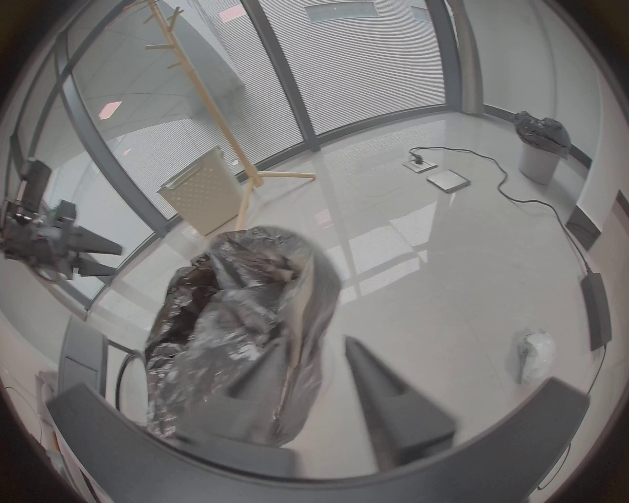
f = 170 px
farther from camera: the spot at 195,281 or the spot at 160,203? -> The spot at 160,203
what is distance of the spot at 368,122 to the camera
(Unit: cm) -> ~107.6 centimetres
Depth to the spot at 312,195, please. (Unit: cm) -> ~71.8 centimetres
What is the depth value of the spot at 400,117, in cm? -> ~106.5 centimetres
Tell me the distance from the camera to the spot at 363,157. (Unit: cm) -> ~81.4 centimetres
Measure the spot at 195,281 to the spot at 324,390, straight line. (Unit: cm) -> ~30.4 centimetres
